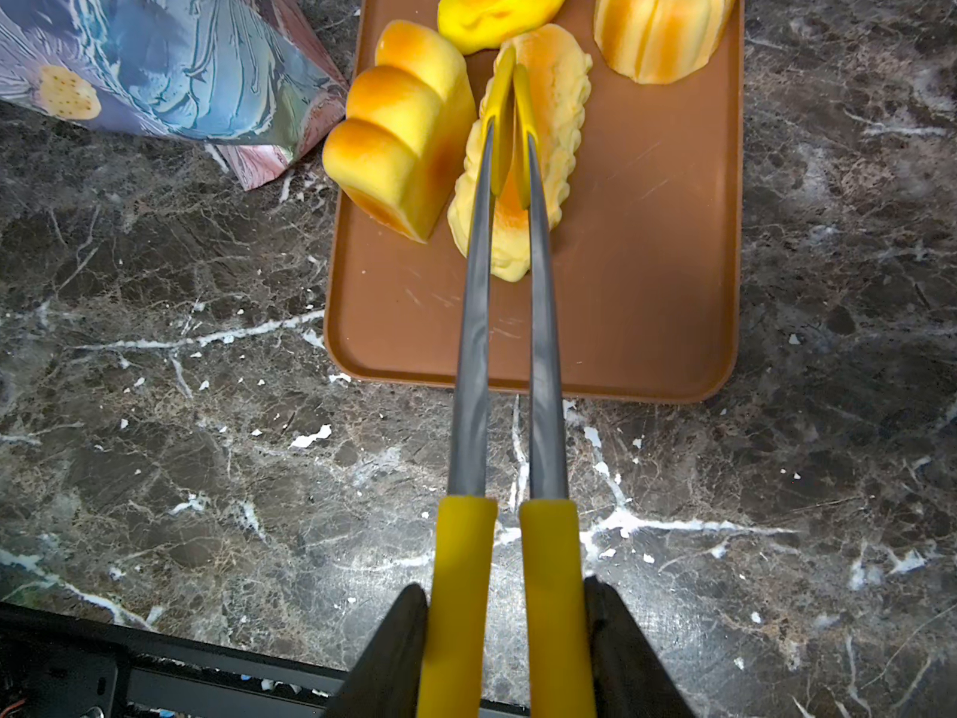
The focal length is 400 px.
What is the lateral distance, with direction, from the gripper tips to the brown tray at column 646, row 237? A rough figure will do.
9 cm to the right
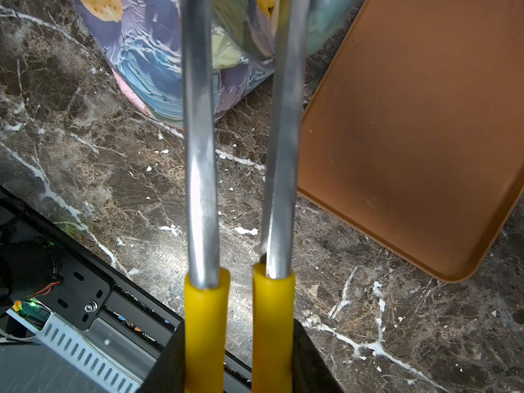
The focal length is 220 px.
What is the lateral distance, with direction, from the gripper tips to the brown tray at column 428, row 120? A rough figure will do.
24 cm to the right
